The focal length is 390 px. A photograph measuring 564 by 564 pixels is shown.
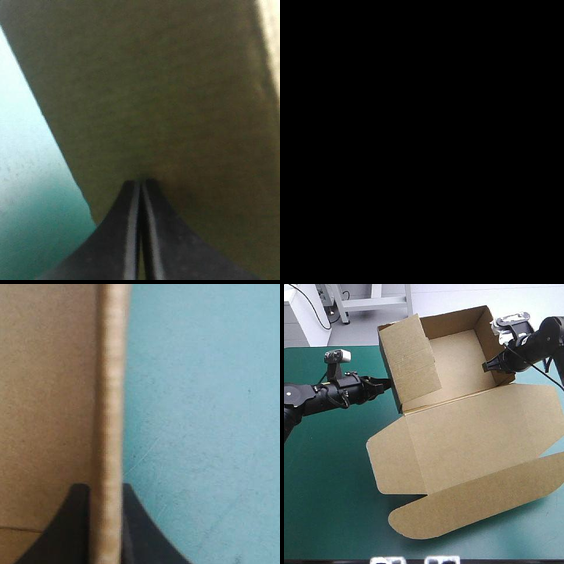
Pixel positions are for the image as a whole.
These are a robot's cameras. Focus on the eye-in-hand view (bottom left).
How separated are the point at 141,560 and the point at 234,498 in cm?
27.9

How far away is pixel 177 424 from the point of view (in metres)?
0.354

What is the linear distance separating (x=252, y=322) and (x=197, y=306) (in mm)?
52

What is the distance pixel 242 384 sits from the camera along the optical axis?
1.188 ft

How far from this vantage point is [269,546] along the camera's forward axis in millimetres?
340

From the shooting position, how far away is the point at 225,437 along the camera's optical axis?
35.4cm

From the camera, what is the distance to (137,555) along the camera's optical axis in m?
0.082

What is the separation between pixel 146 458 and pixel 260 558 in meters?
0.123

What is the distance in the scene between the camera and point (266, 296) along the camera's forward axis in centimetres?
37.7

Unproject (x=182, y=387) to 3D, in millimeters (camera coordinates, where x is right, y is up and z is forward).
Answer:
(38, 33, 360)

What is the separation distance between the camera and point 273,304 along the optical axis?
1.234 ft

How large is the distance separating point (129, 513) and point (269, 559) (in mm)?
274

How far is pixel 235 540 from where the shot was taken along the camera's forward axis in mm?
340

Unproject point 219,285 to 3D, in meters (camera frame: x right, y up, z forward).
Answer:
(0.075, 0.132, 0.377)

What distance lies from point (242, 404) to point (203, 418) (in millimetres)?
36

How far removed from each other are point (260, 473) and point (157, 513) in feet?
0.315

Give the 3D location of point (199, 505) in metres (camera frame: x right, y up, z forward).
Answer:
(0.050, -0.069, 0.343)

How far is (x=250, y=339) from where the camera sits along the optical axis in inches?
14.55
